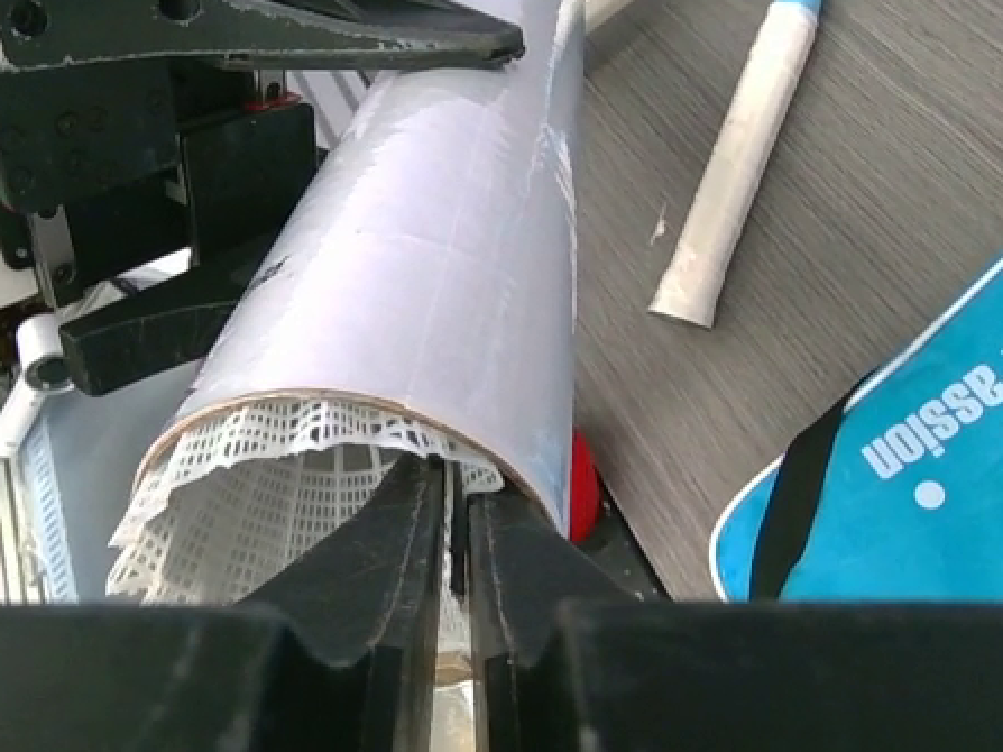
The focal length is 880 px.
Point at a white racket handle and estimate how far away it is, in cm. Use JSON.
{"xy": [692, 283], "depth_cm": 41.1}
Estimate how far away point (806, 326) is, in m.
0.397
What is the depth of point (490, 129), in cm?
19.1
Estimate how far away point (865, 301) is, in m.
0.382
